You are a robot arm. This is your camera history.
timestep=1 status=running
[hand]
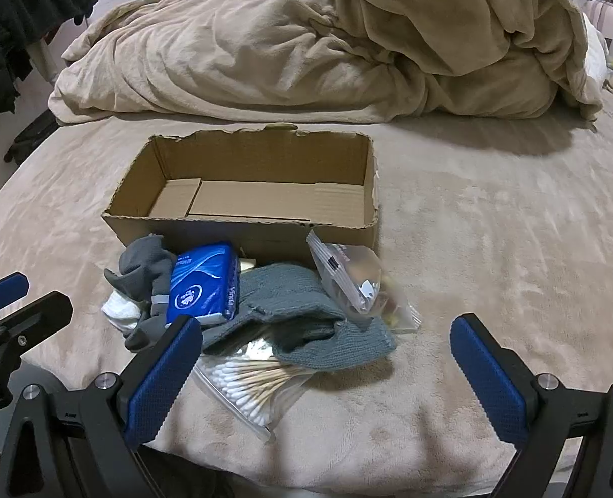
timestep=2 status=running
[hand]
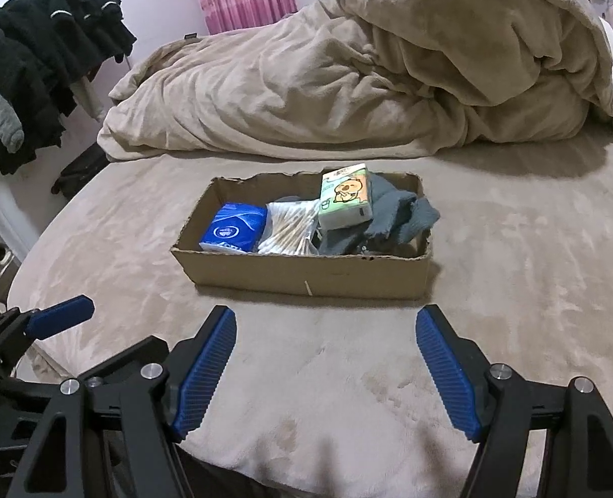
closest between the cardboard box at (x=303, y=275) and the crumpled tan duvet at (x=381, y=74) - The cardboard box
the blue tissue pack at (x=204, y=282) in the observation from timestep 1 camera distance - 228 mm
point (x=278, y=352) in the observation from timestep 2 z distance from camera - 283 mm
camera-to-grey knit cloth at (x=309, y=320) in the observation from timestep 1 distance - 200 mm
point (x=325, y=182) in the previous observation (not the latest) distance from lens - 340 mm
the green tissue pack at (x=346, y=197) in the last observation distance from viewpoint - 265 mm
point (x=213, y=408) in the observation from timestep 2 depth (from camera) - 260 mm
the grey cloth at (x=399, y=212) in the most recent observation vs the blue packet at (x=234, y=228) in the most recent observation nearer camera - The grey cloth
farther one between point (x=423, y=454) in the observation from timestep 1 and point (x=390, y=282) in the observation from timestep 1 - Point (x=390, y=282) in the observation from timestep 1
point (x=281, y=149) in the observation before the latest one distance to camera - 316 mm
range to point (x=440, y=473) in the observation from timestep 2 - 178 mm
